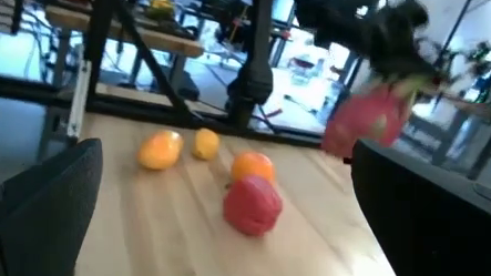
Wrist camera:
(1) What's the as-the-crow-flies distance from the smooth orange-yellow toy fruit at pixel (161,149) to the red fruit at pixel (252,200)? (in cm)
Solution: 17.8 cm or so.
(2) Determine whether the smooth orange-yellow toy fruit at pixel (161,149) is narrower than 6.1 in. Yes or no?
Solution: Yes
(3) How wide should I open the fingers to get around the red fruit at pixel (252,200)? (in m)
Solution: I'd say 0.080 m.
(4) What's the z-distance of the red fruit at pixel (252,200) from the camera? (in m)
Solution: I'd estimate 0.514 m.
